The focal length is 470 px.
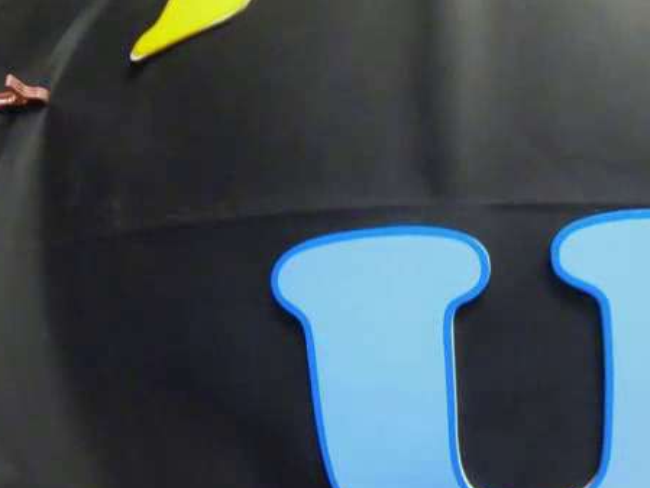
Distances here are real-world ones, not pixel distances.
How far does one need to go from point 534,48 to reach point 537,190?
0.13m

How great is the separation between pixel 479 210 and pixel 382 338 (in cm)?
12.1

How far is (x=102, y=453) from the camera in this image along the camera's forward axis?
45.5cm

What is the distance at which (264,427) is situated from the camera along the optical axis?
0.36 m

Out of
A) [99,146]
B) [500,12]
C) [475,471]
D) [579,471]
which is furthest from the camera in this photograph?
[99,146]

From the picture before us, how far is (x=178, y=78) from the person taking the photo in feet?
1.48

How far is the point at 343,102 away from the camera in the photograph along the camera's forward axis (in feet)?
1.18

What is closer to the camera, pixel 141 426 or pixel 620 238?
pixel 620 238

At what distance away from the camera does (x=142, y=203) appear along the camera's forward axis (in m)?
0.44

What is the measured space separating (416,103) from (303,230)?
0.14 meters

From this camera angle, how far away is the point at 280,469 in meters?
0.35

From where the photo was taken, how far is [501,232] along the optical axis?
0.29 meters

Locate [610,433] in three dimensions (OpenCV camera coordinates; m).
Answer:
(0.182, 0.137, 0.235)

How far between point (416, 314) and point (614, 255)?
0.14 metres

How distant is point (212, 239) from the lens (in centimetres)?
39.8

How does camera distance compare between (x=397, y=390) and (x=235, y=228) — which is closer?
(x=397, y=390)

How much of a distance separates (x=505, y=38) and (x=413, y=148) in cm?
12.7

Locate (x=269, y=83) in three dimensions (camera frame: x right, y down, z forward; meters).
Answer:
(-0.056, -0.164, 0.397)

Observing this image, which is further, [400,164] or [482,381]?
[400,164]

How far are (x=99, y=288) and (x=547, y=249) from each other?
438 millimetres

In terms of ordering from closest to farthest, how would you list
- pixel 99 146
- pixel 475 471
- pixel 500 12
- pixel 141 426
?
1. pixel 475 471
2. pixel 500 12
3. pixel 141 426
4. pixel 99 146

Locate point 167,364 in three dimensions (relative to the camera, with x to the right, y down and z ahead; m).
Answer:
(-0.156, 0.121, 0.414)

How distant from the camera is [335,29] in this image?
0.38m
